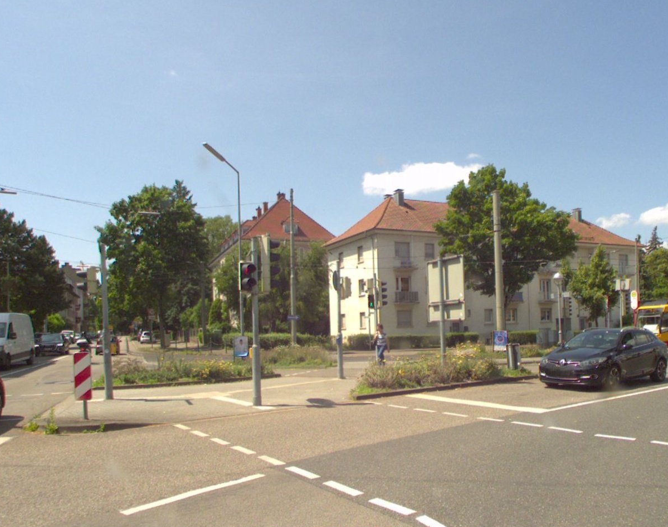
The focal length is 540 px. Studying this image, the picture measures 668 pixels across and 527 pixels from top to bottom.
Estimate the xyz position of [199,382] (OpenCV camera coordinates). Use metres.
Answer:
(-3.65, 3.24, 14.80)

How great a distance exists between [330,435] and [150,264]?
122ft

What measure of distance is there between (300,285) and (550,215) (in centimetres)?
1779

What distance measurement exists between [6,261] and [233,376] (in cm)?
4657

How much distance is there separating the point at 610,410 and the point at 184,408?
25.7 feet

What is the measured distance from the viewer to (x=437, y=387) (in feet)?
41.7

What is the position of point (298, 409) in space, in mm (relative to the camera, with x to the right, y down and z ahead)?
(-640, 2696, 9866)

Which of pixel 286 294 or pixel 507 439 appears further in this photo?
pixel 286 294

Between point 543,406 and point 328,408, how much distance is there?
158 inches

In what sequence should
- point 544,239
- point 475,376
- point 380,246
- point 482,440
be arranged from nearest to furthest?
1. point 482,440
2. point 475,376
3. point 544,239
4. point 380,246

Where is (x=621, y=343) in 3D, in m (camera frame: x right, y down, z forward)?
(7.17, 1.95, 12.93)

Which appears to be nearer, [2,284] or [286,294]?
[286,294]

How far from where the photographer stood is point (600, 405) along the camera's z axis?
376 inches

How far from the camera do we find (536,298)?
172ft

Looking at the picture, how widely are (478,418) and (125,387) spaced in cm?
941

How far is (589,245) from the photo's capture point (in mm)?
56159

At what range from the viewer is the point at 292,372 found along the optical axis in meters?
19.0

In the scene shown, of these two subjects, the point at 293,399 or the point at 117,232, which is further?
the point at 117,232

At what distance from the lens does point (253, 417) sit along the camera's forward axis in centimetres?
908

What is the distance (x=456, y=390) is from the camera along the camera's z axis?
12.4 m

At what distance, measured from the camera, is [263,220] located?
203 ft

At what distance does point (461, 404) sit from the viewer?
10.2 meters

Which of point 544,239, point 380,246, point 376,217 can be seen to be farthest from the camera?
point 376,217
